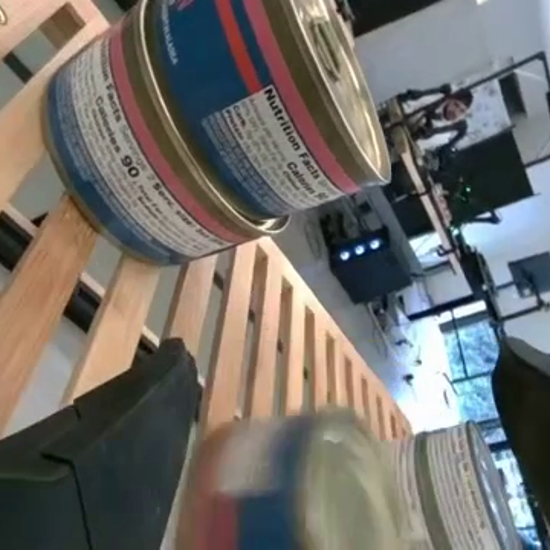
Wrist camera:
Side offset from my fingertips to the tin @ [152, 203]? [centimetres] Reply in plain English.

Centering the tool tip on the tin @ [152, 203] calls for a sideways translation of 5.9cm to the left.

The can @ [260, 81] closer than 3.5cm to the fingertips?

No

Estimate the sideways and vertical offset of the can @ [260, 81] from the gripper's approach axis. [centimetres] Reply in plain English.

To line the gripper up with the can @ [260, 81] in its own frame, it should move 2.1cm to the left and 6.0cm up.

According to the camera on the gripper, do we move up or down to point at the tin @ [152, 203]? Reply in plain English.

In my own camera frame, to point at the tin @ [152, 203] I have to go up.

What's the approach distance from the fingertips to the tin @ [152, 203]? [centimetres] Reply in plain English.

The gripper's remaining advance to be level with the tin @ [152, 203] is 6.6cm.

